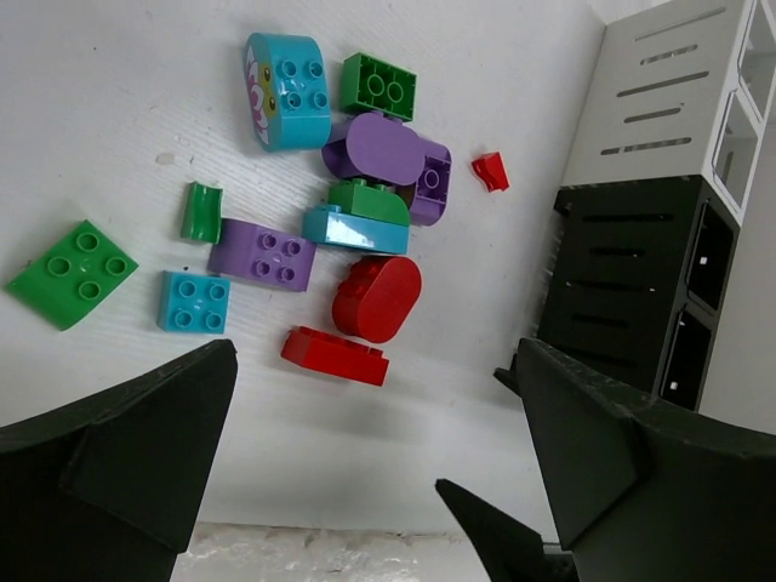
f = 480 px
[request] Based on the image, should the gripper go left or right to retreat from the purple brick seen at (257,254)?
[reply] Right
[request] In this photo, which way must the green brick seen at (68,281) travel vertically to reach the blue lego seen at (284,66): up or down?
[reply] Up
[request] Which side should the green brick seen at (68,281) be moved toward, right or left in this photo, to come in line with the gripper?
[reply] Right
[request] The green brick seen at (68,281) doesn't move. Which way, right or left, does the red lego seen at (317,351) need to travel in the image to reach it?
[reply] Left
[request] Looking at this image, is the green brick seen at (68,281) placed to the right or the left of the blue lego seen at (284,66)?
[reply] Left
[request] Regarding the picture, is the red lego seen at (317,351) down or up from the blue lego seen at (284,66)?
[reply] Down
[request] Picture-wise, does getting the blue lego seen at (284,66) to the purple brick seen at (257,254) require moving it down or up?
[reply] Down
